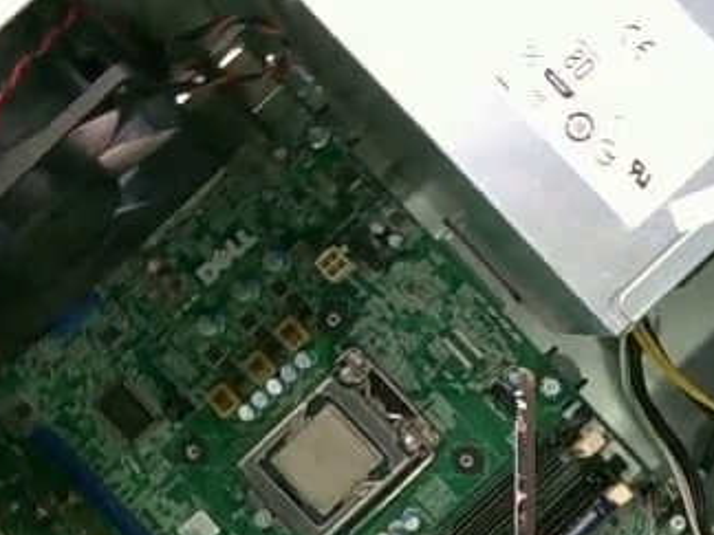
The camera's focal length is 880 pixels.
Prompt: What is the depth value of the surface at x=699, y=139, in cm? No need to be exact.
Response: 19

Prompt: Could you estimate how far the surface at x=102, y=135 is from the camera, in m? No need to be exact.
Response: 0.24

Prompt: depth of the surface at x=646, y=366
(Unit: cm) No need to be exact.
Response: 33

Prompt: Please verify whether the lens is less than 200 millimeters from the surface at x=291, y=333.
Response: No.

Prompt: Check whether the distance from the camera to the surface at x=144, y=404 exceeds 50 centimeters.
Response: No.

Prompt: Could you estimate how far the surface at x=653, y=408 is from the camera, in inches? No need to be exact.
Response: 13

